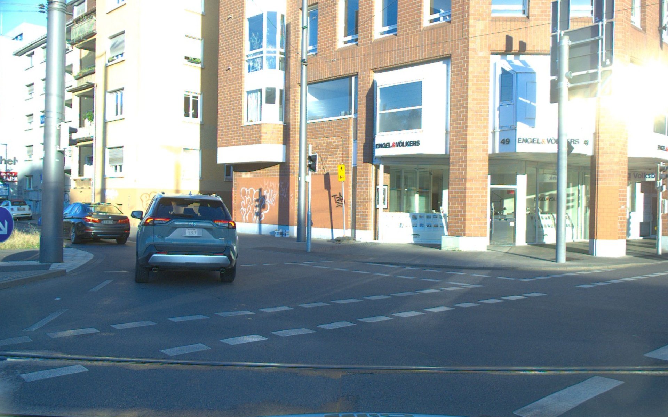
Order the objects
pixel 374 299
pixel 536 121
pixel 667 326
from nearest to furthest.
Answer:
pixel 667 326
pixel 374 299
pixel 536 121

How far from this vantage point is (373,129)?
22308mm

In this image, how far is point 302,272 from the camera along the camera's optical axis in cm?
1285

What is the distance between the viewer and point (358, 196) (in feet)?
74.2

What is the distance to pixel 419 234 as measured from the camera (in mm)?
22120

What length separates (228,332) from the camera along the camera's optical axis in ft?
21.2

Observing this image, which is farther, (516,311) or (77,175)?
(77,175)

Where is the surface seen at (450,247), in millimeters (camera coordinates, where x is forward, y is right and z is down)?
(19142, 3776, 1382)

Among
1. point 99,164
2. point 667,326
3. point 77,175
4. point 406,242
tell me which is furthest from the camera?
point 77,175

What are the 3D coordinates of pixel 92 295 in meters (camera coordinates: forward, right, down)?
(8.71, -3.84, 1.33)

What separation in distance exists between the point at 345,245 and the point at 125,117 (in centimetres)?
1953

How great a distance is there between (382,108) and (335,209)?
468cm

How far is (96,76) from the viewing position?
36984mm

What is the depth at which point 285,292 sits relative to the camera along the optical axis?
383 inches

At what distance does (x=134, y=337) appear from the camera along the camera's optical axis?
6.15 meters

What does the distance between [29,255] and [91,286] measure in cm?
673

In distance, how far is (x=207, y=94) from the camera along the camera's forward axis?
35783mm

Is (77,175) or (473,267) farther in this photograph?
(77,175)

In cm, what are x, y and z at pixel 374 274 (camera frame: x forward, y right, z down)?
(1280, 81, 151)

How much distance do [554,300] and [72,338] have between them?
725cm

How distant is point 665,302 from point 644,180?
80.3 ft

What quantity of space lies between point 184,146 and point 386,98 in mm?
17697

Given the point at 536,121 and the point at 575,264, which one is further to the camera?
the point at 536,121
